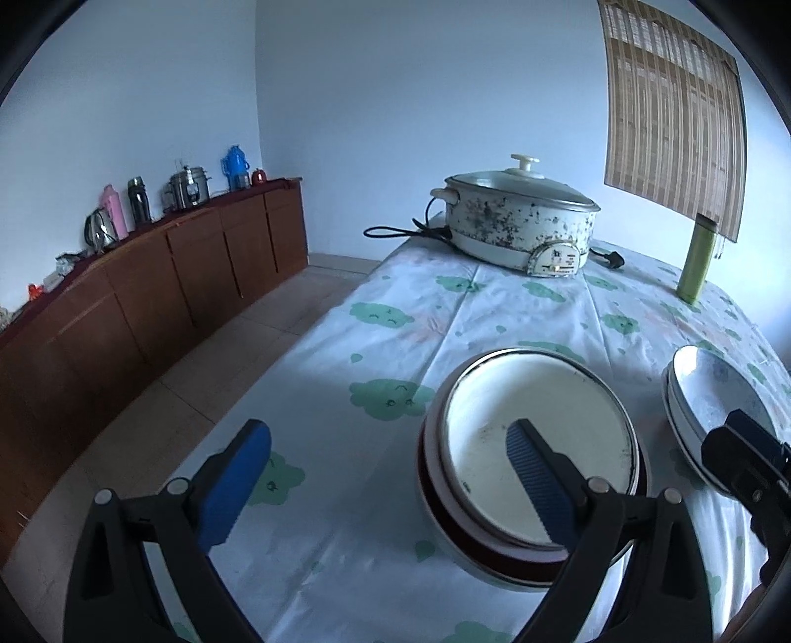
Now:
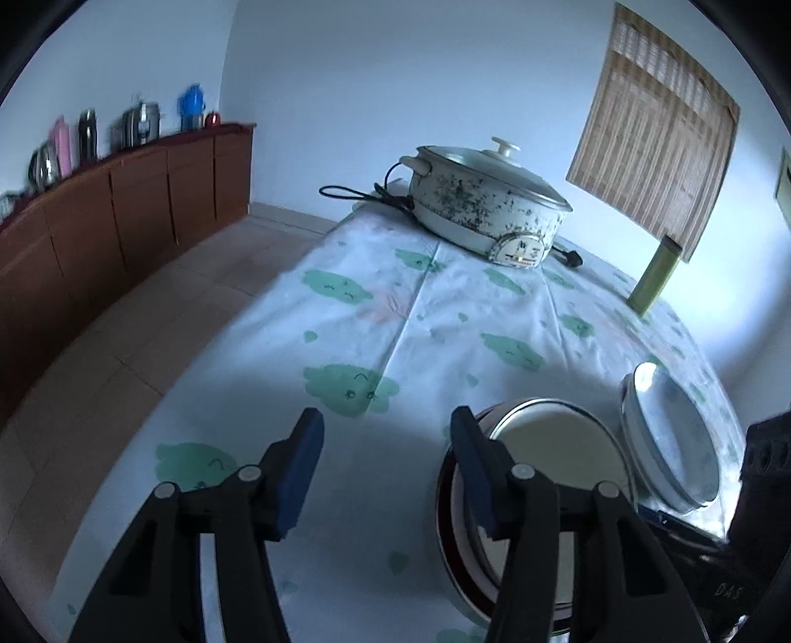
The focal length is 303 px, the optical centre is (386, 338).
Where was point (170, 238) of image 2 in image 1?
[235, 292]
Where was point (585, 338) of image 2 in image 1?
[629, 334]
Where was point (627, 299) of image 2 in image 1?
[674, 291]
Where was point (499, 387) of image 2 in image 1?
hidden
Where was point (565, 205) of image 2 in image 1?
[592, 205]
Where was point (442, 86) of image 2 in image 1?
[467, 114]
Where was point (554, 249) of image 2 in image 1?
[594, 253]
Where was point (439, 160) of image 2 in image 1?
[464, 187]
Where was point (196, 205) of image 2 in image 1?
[256, 259]
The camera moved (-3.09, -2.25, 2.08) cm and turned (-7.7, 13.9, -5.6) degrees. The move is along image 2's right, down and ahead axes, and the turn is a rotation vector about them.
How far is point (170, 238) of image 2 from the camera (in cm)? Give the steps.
Same point in image 1: (235, 292)
Lens distortion: too large to triangulate
Depth by eye ≈ 145.8 cm
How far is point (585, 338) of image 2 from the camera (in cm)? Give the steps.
Same point in image 1: (629, 334)
Lens distortion: too large to triangulate
Depth by eye ≈ 33.5 cm
